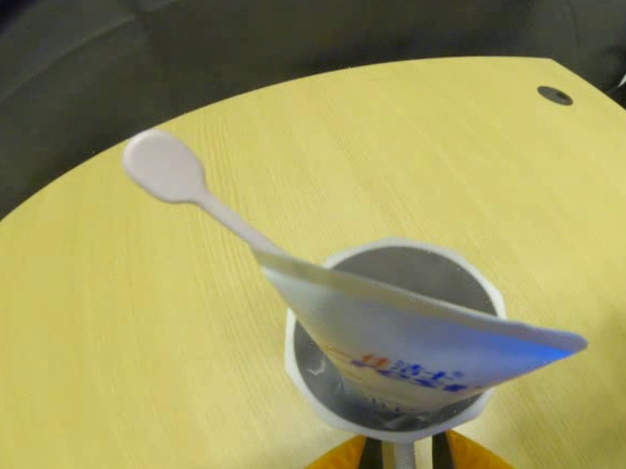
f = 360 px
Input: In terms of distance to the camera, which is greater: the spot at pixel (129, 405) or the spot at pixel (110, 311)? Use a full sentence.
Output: Checking the spot at pixel (129, 405) against the spot at pixel (110, 311), the farther from the camera turns out to be the spot at pixel (110, 311).
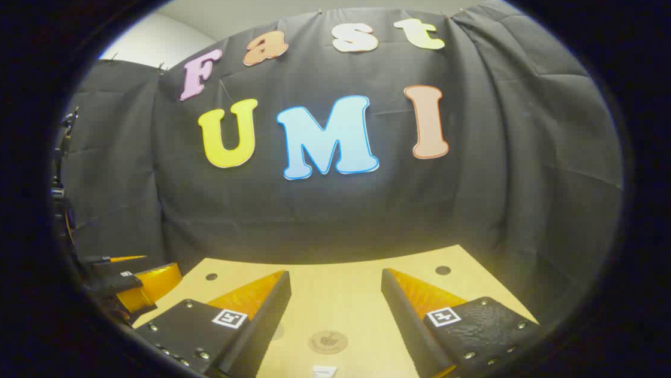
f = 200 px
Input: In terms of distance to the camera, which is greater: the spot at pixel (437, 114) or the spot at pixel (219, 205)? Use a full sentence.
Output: Checking the spot at pixel (437, 114) against the spot at pixel (219, 205), the farther from the camera turns out to be the spot at pixel (219, 205).
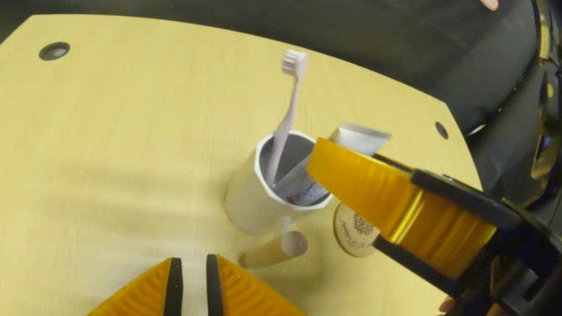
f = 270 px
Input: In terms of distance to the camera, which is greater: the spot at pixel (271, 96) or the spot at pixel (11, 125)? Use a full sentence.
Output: Checking the spot at pixel (271, 96) against the spot at pixel (11, 125), the farther from the camera turns out to be the spot at pixel (271, 96).
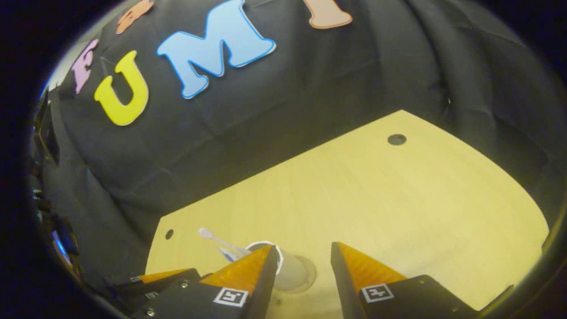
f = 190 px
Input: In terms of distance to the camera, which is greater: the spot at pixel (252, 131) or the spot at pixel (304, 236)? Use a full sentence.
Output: Checking the spot at pixel (252, 131) against the spot at pixel (304, 236), the farther from the camera turns out to be the spot at pixel (252, 131).
